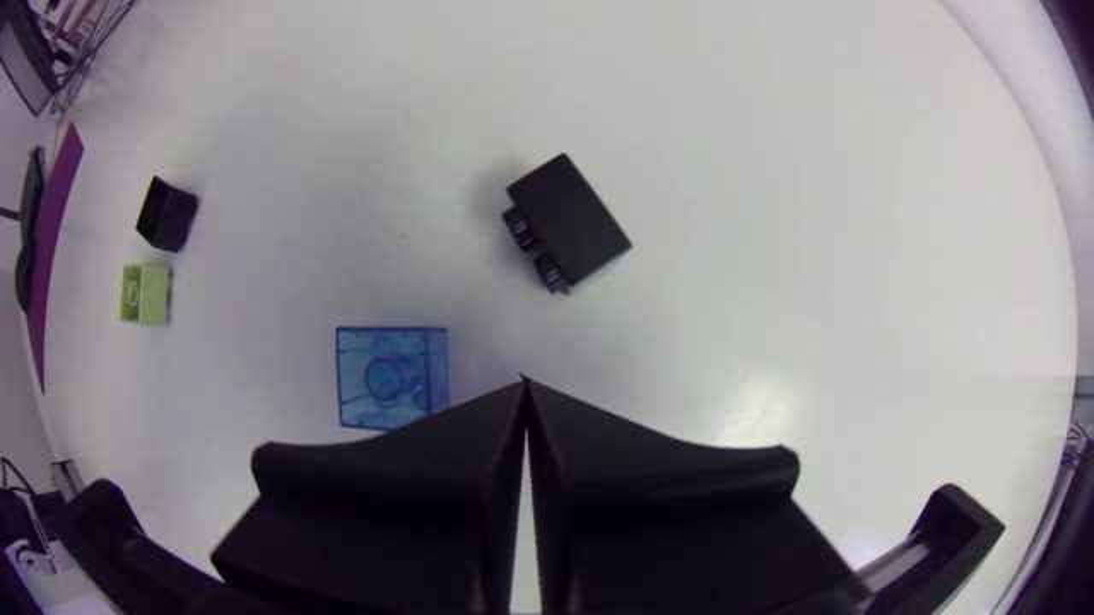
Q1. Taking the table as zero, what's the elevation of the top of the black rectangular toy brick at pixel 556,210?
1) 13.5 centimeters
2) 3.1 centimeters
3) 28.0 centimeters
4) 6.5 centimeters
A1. 2

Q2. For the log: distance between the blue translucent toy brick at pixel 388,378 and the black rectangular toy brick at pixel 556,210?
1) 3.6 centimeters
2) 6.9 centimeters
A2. 2

